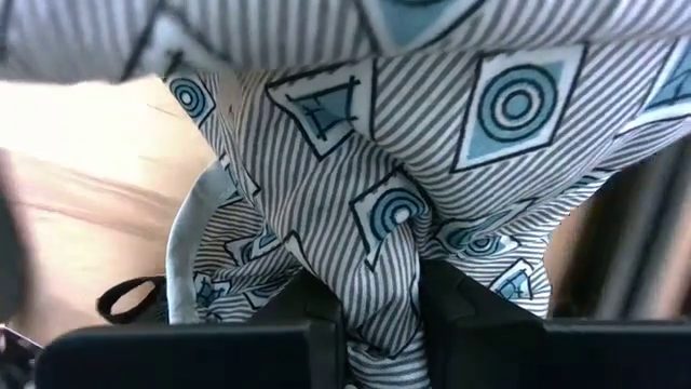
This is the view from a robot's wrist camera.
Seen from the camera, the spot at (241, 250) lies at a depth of 104 millimeters.
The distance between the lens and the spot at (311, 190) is 73 millimeters.
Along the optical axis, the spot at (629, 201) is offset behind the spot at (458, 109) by 74 millimeters.
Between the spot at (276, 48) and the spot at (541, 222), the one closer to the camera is the spot at (276, 48).
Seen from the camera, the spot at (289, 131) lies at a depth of 68 millimeters.
